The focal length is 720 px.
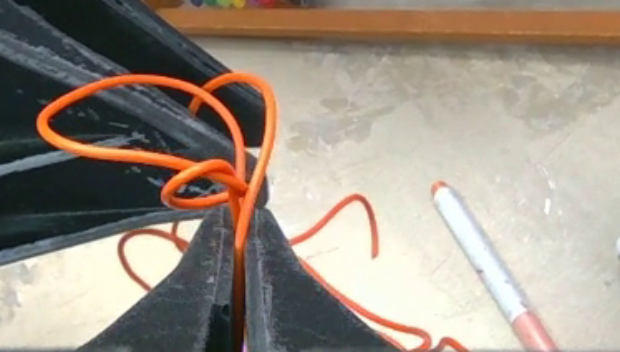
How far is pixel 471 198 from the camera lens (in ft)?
1.419

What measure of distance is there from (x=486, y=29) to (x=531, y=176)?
0.331 ft

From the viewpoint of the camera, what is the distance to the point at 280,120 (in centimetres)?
51.3

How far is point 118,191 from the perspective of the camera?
16.9 centimetres

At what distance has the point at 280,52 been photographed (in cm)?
54.1

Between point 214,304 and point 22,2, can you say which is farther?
point 22,2

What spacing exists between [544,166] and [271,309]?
365 millimetres

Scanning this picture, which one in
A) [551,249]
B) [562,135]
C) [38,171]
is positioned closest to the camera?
[38,171]

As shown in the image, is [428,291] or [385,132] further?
[385,132]

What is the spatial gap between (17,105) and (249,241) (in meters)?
0.069

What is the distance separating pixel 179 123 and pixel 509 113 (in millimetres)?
332

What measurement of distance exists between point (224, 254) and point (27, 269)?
1.472 ft

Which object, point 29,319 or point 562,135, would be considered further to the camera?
point 29,319

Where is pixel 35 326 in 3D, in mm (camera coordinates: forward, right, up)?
(486, -190, -103)

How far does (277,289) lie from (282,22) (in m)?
0.445

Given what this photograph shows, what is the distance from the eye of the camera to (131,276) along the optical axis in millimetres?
480

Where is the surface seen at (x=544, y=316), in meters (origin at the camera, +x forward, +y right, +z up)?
(0.385, 0.120, -0.072)

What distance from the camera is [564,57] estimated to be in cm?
46.2

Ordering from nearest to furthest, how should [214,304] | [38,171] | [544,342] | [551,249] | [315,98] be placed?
[214,304] → [38,171] → [544,342] → [551,249] → [315,98]

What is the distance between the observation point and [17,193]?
0.165 m

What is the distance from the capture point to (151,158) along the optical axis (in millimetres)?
156

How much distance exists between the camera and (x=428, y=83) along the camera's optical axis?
48.4cm

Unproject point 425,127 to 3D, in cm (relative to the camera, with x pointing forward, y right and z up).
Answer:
(46.8, 7.2, 3.2)
